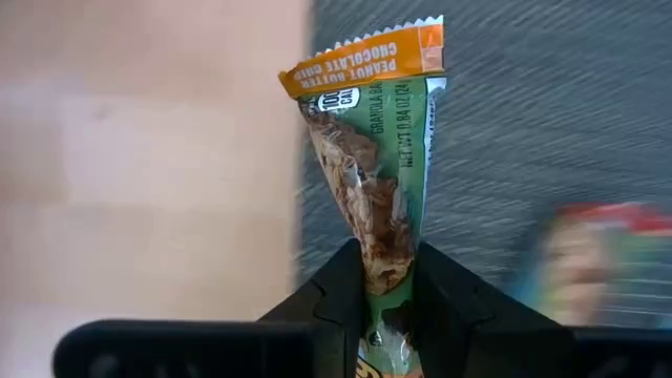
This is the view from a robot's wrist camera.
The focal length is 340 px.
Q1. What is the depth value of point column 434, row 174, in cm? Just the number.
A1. 14.6

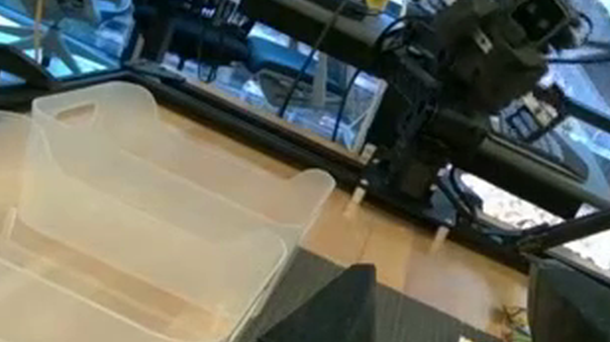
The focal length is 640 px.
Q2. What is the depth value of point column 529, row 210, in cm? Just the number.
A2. 79.7

